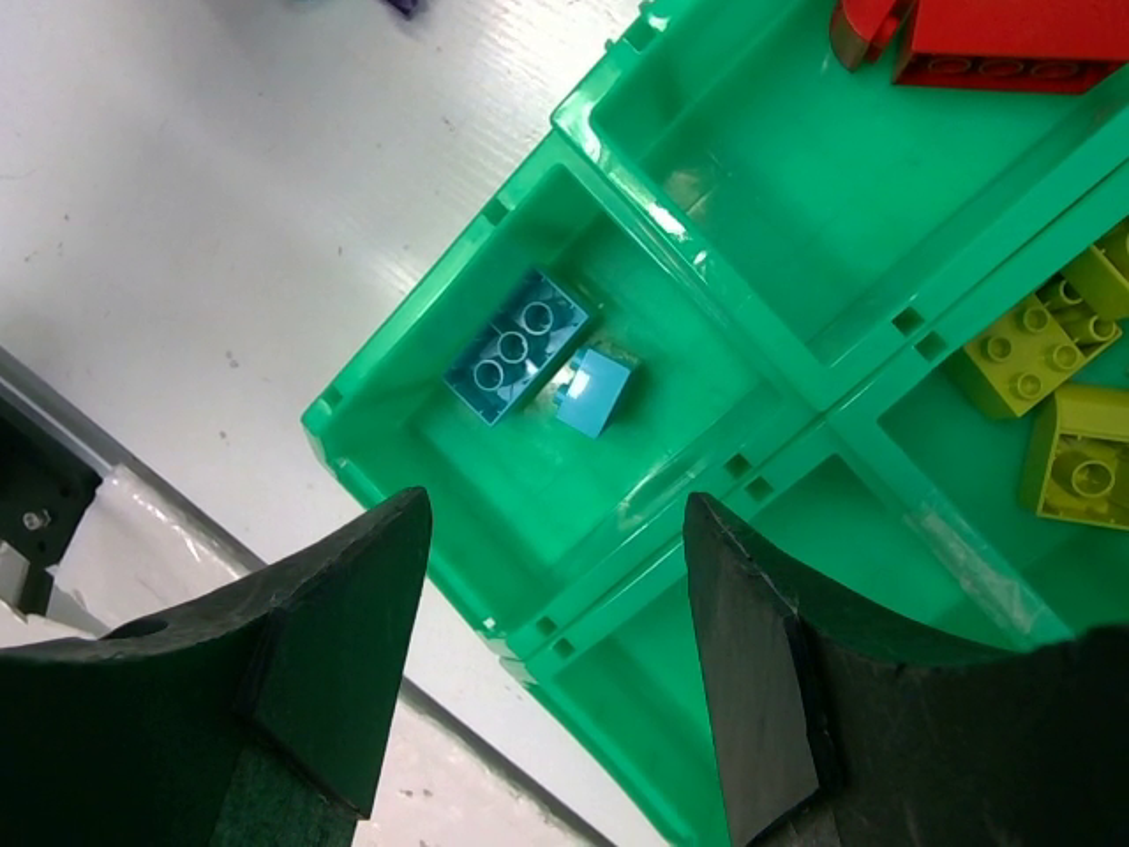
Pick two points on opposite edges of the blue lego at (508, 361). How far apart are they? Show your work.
Real size ≈ 6.3 cm
Opposite edges: (470, 407), (565, 293)
Size in pixels = sqrt((565 - 470)^2 + (407 - 293)^2) = 148 px
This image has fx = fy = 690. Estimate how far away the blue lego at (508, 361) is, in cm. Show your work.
Distance from the camera = focal length * real size / size in pixels = 690 * 6.3 / 148 = 29.4 cm
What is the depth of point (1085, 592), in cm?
23.1
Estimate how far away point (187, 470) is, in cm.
36.8
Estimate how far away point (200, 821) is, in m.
0.07
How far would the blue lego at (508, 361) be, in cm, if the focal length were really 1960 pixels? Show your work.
Distance from the camera = focal length * real size / size in pixels = 1960 * 6.3 / 148 = 83.4 cm
